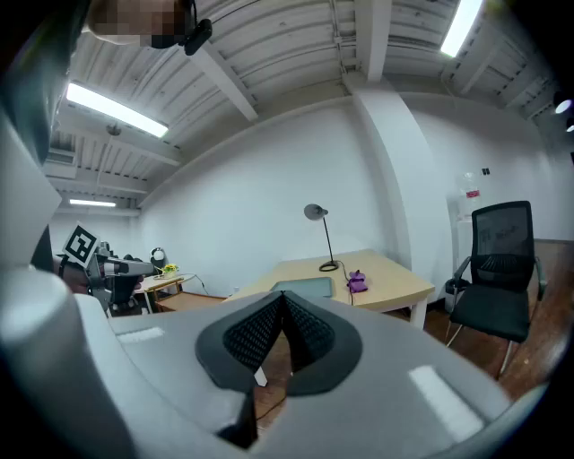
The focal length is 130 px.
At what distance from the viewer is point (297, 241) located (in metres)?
1.400

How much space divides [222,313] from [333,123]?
1792 mm

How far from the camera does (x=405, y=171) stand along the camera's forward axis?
89.3 cm

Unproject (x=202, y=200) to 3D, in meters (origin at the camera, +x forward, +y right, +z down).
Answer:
(1.805, -1.256, -0.380)

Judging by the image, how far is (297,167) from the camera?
1391 mm

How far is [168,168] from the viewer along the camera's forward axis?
2152mm

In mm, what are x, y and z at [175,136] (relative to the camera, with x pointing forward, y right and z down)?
(1582, -1812, -1456)

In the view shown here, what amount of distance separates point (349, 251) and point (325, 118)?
1.499 metres

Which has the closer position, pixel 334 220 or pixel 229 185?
pixel 334 220

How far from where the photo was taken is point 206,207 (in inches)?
69.94

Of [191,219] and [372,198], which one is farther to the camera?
[191,219]

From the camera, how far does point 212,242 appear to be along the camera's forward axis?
5.785 ft

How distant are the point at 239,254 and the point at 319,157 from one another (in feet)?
4.791

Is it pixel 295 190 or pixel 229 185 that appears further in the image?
pixel 229 185

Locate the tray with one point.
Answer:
[307,288]

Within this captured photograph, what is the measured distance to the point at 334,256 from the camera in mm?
1232

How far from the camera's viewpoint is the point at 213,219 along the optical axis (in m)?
1.742

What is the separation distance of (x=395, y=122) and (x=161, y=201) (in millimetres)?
3946
